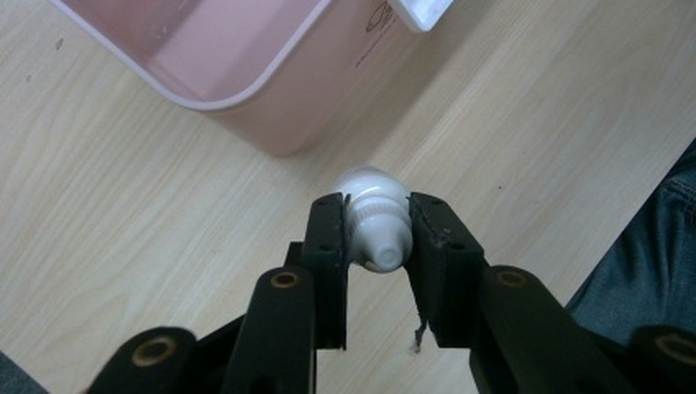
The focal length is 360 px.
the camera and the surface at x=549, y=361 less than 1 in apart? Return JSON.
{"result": false}
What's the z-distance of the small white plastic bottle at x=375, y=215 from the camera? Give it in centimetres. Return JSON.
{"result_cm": 9.4}
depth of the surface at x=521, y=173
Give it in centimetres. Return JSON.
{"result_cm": 24.6}
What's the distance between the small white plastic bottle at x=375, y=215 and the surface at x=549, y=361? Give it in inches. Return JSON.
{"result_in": 2.1}
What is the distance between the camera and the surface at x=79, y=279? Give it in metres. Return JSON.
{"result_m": 0.246}
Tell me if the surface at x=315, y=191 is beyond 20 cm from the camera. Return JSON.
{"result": true}
